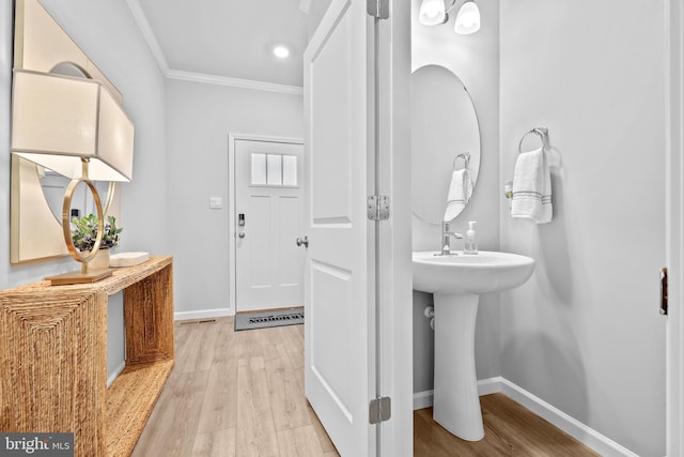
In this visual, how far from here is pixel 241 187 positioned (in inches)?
138

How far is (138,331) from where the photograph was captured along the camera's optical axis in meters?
2.11

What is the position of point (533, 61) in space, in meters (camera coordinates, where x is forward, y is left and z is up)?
(1.71, -0.99, 0.86)

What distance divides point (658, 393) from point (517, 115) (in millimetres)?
1361

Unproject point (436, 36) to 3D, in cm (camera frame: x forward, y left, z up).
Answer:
(178, -51, 102)

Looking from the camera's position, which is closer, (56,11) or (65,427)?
(65,427)

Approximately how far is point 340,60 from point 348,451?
1496 mm

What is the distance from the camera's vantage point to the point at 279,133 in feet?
12.0

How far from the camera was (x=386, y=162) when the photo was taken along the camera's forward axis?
1126 mm

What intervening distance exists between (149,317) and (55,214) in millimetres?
1001

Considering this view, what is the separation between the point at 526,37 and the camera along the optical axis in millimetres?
1754

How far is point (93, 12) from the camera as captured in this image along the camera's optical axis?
1.71 m

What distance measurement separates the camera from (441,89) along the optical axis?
180 centimetres

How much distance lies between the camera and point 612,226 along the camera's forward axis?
4.44 ft

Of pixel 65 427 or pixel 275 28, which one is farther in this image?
pixel 275 28

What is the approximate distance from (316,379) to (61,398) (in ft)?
3.22

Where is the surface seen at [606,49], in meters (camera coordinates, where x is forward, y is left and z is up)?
(1.37, -1.09, 0.74)

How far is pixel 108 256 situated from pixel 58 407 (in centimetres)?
65

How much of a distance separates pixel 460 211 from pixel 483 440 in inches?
42.8

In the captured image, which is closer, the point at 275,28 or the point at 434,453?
the point at 434,453

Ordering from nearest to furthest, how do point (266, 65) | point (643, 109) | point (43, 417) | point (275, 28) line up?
point (43, 417)
point (643, 109)
point (275, 28)
point (266, 65)

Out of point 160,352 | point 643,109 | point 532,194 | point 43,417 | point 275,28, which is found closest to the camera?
point 43,417

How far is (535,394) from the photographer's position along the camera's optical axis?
1.69m
